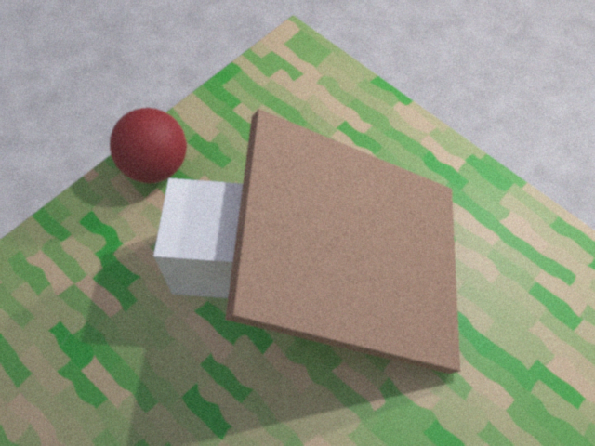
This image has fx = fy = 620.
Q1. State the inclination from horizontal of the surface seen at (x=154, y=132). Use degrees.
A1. 24

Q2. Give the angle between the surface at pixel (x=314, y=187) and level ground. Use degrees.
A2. 30

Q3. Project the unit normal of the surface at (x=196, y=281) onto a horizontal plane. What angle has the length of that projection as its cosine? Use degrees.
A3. 0

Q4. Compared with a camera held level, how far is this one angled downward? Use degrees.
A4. 63

